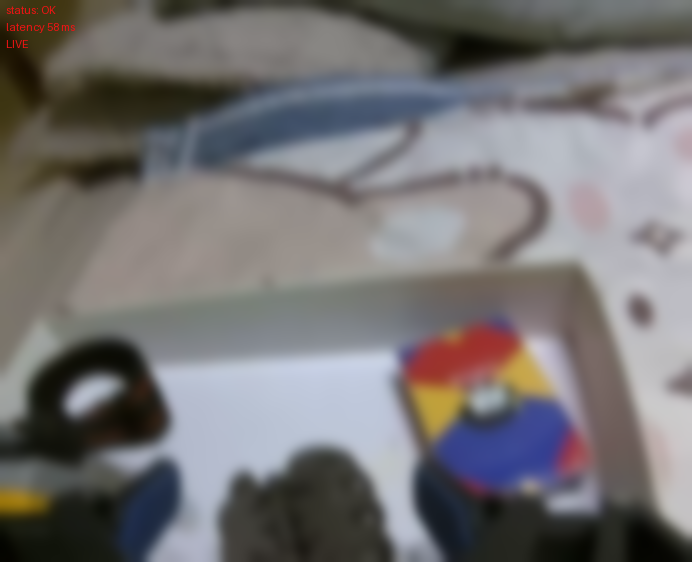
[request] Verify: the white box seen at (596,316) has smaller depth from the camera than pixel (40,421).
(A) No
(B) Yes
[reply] (A) No
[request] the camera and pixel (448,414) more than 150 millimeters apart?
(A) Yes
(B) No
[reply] (A) Yes
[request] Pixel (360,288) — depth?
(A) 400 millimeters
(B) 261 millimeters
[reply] (B) 261 millimeters
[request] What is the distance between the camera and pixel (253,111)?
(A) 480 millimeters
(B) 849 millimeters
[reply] (A) 480 millimeters
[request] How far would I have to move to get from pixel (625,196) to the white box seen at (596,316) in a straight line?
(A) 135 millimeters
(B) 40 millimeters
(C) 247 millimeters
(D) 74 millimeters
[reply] (A) 135 millimeters
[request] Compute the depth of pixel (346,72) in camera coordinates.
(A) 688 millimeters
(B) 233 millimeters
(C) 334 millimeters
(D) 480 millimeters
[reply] (D) 480 millimeters
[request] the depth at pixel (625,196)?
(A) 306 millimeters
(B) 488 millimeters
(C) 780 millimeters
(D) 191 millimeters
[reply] (A) 306 millimeters
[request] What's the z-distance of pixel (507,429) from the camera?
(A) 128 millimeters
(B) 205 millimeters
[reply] (B) 205 millimeters
